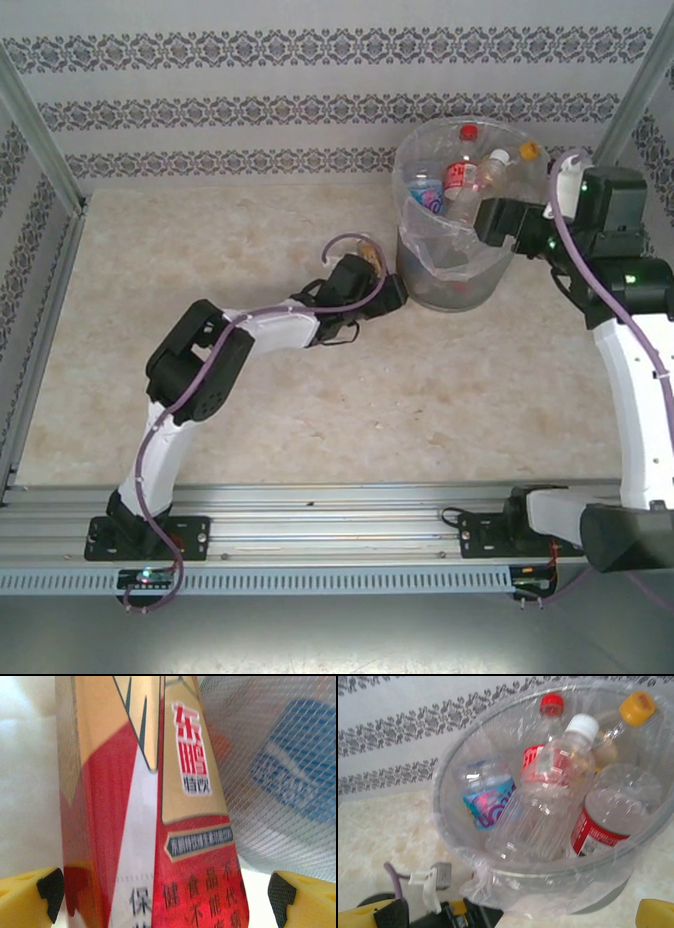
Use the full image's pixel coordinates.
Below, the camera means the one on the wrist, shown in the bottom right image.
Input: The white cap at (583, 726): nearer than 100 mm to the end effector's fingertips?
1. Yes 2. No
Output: 2
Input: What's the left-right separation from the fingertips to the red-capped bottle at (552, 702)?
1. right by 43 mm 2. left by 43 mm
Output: 1
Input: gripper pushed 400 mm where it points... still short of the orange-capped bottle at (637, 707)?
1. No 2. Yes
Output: 1
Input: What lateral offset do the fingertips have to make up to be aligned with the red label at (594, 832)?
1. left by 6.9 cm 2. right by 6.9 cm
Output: 2
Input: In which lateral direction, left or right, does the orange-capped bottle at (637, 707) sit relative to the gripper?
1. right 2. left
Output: 1
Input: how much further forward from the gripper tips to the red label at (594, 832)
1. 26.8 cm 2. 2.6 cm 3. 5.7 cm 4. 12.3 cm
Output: 4
